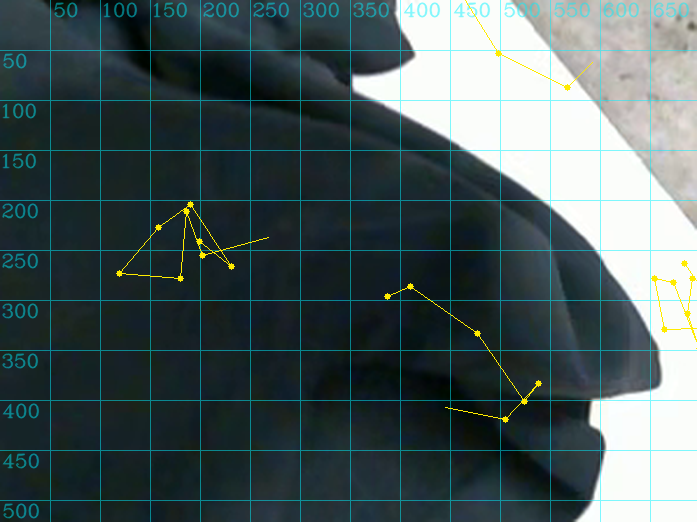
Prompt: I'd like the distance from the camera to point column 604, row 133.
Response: About 24.2 inches.

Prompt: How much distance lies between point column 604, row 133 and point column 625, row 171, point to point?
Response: About 1.2 inches.

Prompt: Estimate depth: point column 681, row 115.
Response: About 24.2 inches.

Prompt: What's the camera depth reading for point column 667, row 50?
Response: About 24.0 inches.

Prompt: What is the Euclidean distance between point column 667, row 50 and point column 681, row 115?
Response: About 1.7 inches.

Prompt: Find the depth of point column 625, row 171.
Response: About 23.6 inches.

